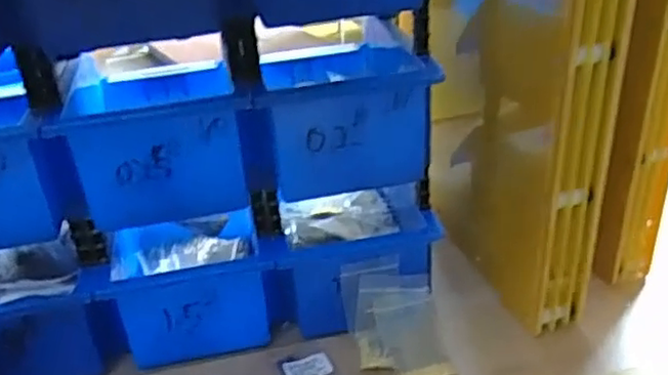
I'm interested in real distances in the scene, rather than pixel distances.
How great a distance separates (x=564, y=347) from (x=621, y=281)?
82 mm

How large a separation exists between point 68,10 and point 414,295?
0.916 feet

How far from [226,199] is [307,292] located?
9.2 cm

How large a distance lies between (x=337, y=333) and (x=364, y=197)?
131mm

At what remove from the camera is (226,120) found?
38.8 centimetres

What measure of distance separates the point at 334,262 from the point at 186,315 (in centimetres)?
10.3

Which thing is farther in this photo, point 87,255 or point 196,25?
point 87,255

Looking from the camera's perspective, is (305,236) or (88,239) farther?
(305,236)

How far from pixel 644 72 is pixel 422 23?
0.148 metres

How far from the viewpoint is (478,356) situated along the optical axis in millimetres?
466

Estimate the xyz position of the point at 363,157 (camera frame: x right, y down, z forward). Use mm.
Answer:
(18, -19, 423)

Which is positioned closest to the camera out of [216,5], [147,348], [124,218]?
[216,5]

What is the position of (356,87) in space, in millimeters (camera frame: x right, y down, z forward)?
(13, -58, 394)

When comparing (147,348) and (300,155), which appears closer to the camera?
(300,155)

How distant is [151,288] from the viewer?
43.2 centimetres

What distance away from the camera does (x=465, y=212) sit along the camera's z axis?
1.931 feet

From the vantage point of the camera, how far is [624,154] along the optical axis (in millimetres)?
457

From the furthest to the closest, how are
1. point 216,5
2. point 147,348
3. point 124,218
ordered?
point 147,348, point 124,218, point 216,5

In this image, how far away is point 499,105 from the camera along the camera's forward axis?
548 millimetres

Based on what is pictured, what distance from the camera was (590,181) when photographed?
0.419m

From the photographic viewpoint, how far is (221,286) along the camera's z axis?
44.2 cm

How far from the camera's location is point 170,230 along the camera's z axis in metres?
0.584

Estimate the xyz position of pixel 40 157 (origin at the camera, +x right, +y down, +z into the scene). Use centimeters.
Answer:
(-17.2, -1.8, 39.7)
